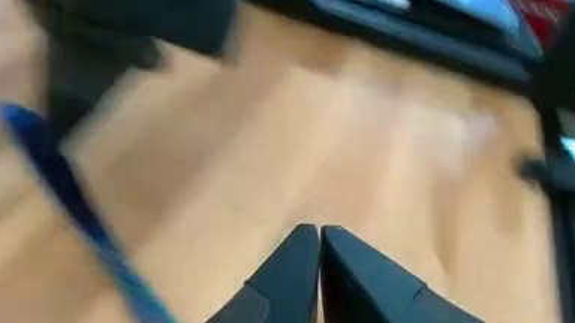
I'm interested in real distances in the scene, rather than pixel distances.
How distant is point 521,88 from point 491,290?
0.842ft

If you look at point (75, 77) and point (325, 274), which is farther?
point (75, 77)

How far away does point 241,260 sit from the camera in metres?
0.24

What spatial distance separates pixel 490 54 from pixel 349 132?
0.19 m

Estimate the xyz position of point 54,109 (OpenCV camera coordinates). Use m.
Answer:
(-0.109, -0.024, 0.220)

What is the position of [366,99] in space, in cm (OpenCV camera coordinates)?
(6.4, -5.1, 40.5)

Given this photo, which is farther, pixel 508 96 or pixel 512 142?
pixel 508 96

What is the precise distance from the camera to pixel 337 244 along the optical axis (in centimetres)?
9.4

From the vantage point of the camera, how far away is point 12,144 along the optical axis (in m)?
0.26

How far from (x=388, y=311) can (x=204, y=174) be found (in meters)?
0.22

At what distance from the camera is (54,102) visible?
8.60 inches

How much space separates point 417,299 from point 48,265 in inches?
7.32

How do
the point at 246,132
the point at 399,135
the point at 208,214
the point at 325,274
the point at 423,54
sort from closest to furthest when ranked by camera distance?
the point at 325,274 → the point at 208,214 → the point at 246,132 → the point at 399,135 → the point at 423,54

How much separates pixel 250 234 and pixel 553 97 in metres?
0.29

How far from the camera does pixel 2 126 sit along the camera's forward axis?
0.27m

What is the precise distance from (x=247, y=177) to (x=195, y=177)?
0.03 meters

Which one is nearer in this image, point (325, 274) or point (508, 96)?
point (325, 274)

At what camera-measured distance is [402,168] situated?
33.8cm

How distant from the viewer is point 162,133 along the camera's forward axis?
0.989ft

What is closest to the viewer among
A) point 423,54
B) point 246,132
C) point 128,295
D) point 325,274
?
point 325,274

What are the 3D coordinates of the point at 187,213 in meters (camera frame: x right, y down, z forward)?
(-0.053, 0.027, 0.254)

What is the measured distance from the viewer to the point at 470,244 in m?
0.29

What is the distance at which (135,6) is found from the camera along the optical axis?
15.6 centimetres
